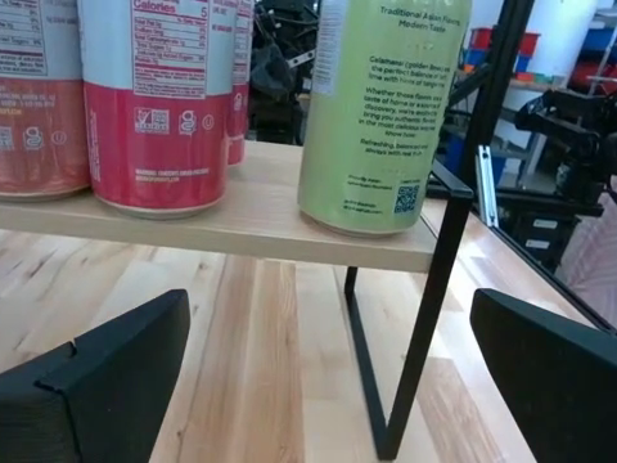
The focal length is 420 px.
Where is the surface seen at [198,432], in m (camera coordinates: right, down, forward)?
(-0.069, 0.126, 0.256)

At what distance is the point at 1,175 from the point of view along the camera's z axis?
0.19 metres

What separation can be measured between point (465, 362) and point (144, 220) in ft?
0.92

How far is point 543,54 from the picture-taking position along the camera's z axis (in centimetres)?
350.8

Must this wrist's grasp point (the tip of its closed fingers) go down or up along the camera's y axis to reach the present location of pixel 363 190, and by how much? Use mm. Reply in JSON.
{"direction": "up", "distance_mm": 40}

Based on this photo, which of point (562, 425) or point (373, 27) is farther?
point (373, 27)

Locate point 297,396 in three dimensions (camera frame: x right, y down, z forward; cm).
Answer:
(-0.8, 12.2, 30.4)

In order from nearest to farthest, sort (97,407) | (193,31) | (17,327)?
(97,407) → (193,31) → (17,327)

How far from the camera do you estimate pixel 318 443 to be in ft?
0.88

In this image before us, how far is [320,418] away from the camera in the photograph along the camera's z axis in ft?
0.94

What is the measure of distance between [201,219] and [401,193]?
0.330 feet

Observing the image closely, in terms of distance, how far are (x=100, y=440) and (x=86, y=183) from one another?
17.6 cm

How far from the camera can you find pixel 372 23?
0.563 ft

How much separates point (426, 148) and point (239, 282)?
287 millimetres

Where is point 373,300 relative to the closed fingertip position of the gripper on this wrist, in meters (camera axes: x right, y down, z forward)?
(0.064, 0.054, 0.341)

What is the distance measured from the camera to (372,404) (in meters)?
0.31

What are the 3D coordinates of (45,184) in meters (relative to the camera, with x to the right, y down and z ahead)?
(-0.127, -0.023, 0.194)

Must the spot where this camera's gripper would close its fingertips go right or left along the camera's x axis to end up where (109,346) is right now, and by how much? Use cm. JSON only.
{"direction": "left", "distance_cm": 4.0}

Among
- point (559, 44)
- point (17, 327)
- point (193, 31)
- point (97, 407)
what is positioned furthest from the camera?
point (559, 44)

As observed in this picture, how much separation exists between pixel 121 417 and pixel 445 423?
0.26 metres

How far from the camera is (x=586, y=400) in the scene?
0.235 feet

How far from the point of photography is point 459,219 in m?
0.20

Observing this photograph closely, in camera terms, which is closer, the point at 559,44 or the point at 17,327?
the point at 17,327

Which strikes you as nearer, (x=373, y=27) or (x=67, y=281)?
(x=373, y=27)

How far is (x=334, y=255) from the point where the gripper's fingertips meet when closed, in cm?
9.9

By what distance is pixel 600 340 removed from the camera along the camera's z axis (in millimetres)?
76

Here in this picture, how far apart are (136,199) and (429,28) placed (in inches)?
5.81
